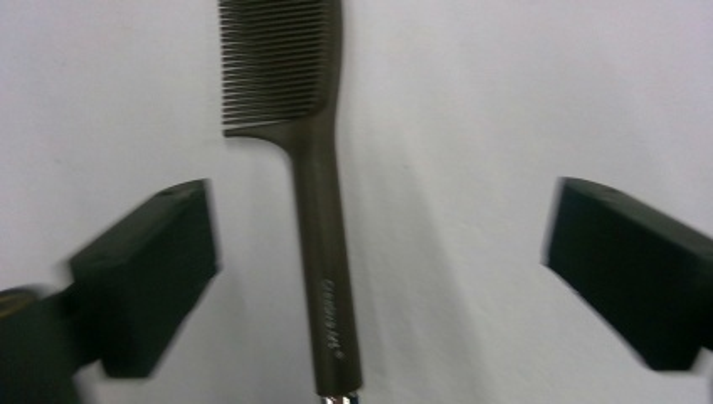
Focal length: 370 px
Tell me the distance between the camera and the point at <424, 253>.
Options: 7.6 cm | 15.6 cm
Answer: 15.6 cm
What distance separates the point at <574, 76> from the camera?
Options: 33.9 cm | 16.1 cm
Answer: 16.1 cm
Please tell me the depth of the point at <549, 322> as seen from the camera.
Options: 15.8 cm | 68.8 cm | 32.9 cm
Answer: 15.8 cm
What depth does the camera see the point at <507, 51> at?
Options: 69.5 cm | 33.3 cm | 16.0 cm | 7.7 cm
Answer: 16.0 cm
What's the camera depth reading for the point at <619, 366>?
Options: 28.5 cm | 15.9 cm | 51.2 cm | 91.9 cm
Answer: 15.9 cm
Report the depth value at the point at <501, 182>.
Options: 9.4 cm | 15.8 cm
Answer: 15.8 cm
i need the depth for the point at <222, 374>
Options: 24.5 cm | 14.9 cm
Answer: 14.9 cm
